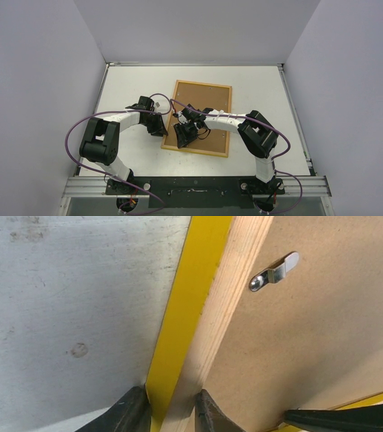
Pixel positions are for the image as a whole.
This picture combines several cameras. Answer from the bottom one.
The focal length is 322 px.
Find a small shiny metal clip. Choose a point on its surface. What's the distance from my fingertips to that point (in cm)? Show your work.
Where the fingertips would meet: pixel (169, 393), depth ≈ 14.9 cm
Small shiny metal clip: pixel (274, 272), depth ≈ 12.9 cm
Ahead = object depth - fingertip depth = 12.9 - 14.9 = -2.0 cm
Right of the fingertips ≈ 4.3 cm
Down from the fingertips ≈ -5.1 cm
Straight-line distance = √(ahead² + right² + down²) = √((-2.0)² + 4.3² + (-5.1)²) = 7.0 cm
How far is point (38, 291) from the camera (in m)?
0.097
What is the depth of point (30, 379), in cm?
11.5
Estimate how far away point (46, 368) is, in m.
0.116
